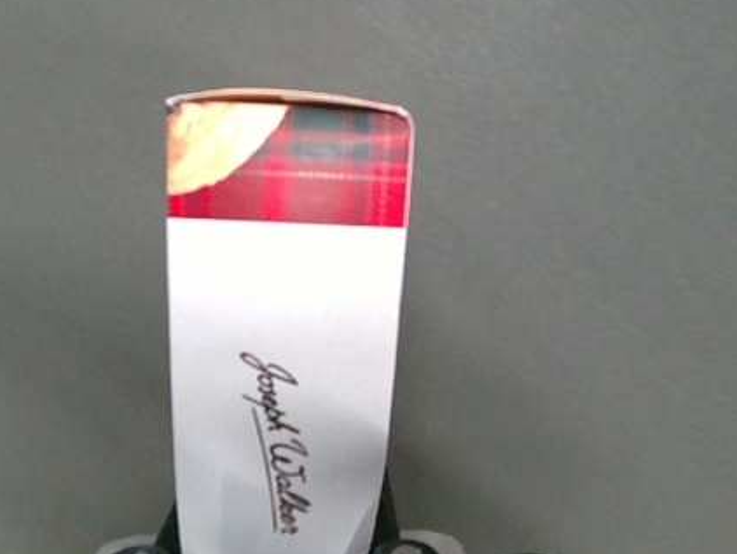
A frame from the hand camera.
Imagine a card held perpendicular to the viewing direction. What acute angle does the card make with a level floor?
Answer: Approx. 9°.
